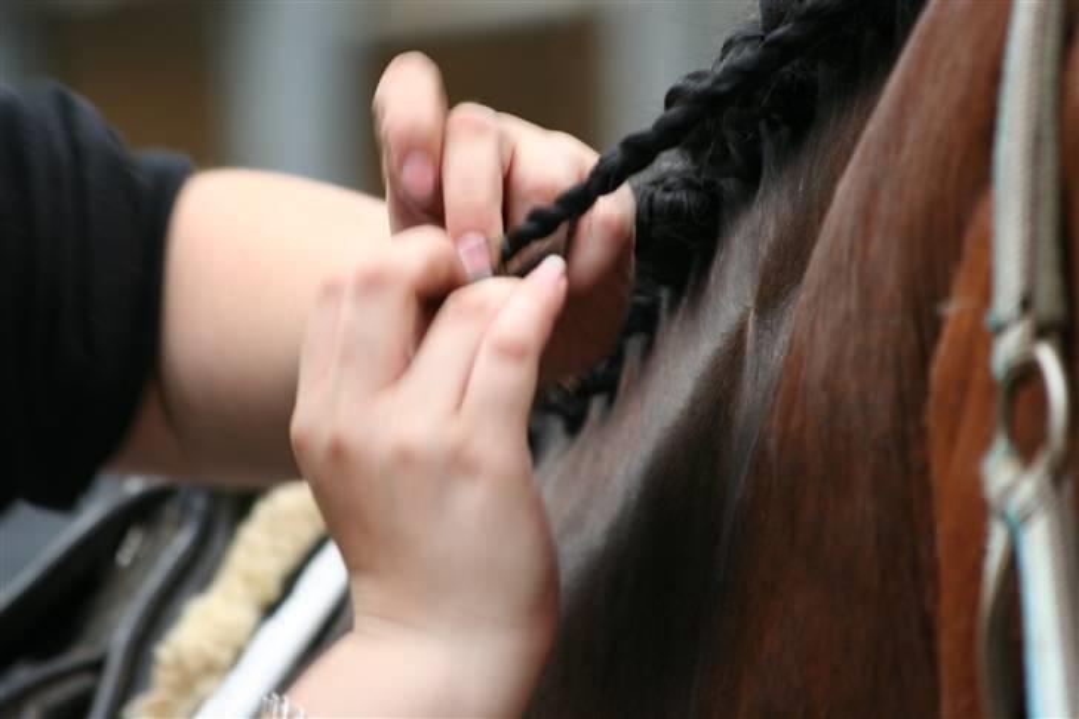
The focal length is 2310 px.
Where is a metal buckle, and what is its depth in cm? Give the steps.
Pixel: (1004, 454)
Edge pixels: (1014, 522), (1039, 340)
Apparent size = √((1039 − 1014)² + (522 − 340)²) = 184 px
Physical size ≈ 5.5 cm
Distance from the camera = focal length × physical size / apparent size = 2310 × 5.5 / 184 = 69.0 cm
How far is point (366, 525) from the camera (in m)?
0.872
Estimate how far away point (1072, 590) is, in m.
0.688
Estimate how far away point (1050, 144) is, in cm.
70.6
